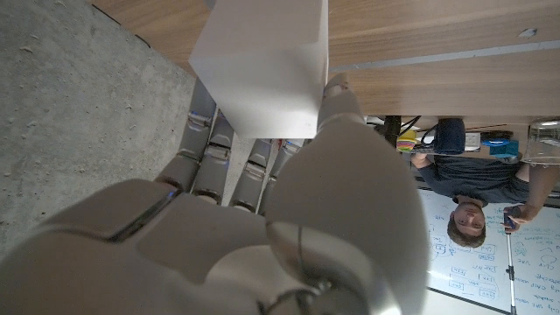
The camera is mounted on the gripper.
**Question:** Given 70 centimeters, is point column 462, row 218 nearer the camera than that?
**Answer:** no

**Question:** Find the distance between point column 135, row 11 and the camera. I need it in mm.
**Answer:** 330 millimeters

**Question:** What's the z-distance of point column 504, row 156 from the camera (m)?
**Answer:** 0.778 meters

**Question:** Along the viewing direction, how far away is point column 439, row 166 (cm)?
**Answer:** 142.1 centimeters

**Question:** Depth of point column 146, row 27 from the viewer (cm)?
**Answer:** 36.5 centimeters

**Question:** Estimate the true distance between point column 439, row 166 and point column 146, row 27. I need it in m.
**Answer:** 1.804 meters

